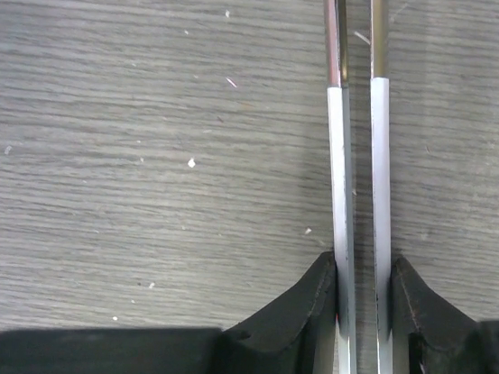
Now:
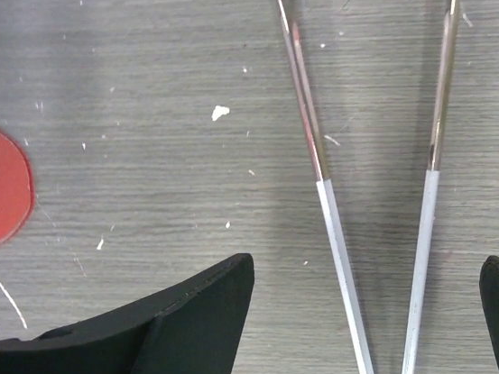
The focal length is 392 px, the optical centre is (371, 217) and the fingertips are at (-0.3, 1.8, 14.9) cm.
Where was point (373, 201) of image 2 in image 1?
[421, 149]
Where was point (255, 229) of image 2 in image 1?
[235, 174]
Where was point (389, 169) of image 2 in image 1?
[454, 102]
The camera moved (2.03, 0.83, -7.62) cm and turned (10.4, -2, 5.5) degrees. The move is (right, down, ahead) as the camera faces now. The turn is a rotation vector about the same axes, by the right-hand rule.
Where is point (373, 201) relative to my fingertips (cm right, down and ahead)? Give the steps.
Match in image 1: (421, 149)
Lens distortion: small
With the camera's turn undone = (421, 149) rotated by (-10.4, 2, -5.5) degrees = (431, 216)
Parallax in x = 431 − 373 = 58 px
Pixels from centre = 431 − 371 = 60 px
Depth = (focal length × move right − pixels from centre × move ahead) / parallax = (392 × 2.03 − 60 × (-7.62)) / 58 = (795.76 − (-457.2)) / 58 = 1252.96 / 58 = 21.6 cm
Right of the camera = (x − centre x) × depth / focal length = (373 − 371) × 21.6 / 392 = 0.1 cm
Down from the camera = (y − centre y) × depth / focal length = (201 − 217) × 21.6 / 392 = -0.9 cm
From the fingertips = (right, down, depth) − fingertips = (0.1, -0.9, 21.6) − (-0.3, 1.8, 14.9) = (0.4, -2.7, 6.7) cm
Between the fingers? no
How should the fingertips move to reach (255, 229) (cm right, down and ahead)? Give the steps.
Match in image 1: (235, 174)
Lens distortion: small
With the camera's turn undone = (235, 174) rotated by (-10.4, 2, -5.5) degrees = (250, 258)
Parallax in y = 258 − 229 = 29 px
Pixels from centre = 258 − 217 = 41 px
Depth = (focal length × move down − pixels from centre × move ahead) / parallax = (392 × 0.83 − 41 × (-7.62)) / 29 = (325.36 − (-312.42)) / 29 = 637.78 / 29 = 22.0 cm
Right of the camera = (x − centre x) × depth / focal length = (255 − 371) × 22.0 / 392 = -6.5 cm
Down from the camera = (y − centre y) × depth / focal length = (229 − 217) × 22.0 / 392 = 0.7 cm
From the fingertips = (right, down, depth) − fingertips = (-6.5, 0.7, 22.0) − (-0.3, 1.8, 14.9) = (-6.2, -1.1, 7.1) cm
Between the fingers? no
